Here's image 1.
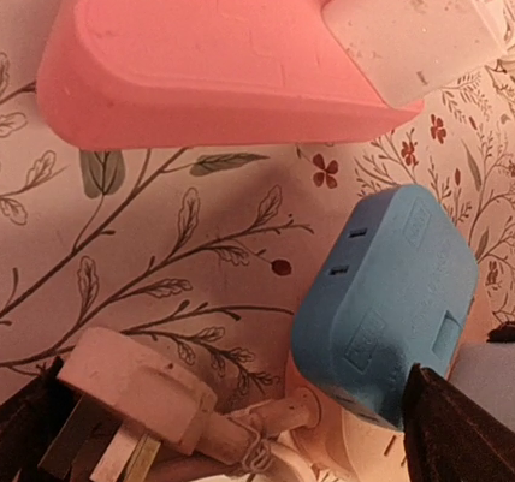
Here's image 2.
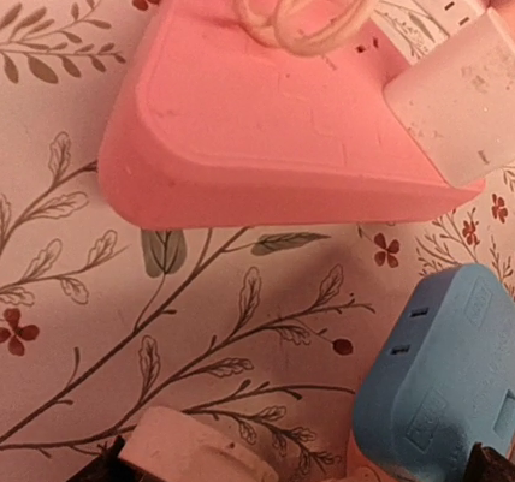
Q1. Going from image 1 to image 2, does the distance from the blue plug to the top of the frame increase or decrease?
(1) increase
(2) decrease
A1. (1)

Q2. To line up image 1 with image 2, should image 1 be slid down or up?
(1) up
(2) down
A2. (2)

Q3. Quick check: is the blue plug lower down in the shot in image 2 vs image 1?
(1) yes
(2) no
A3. (1)

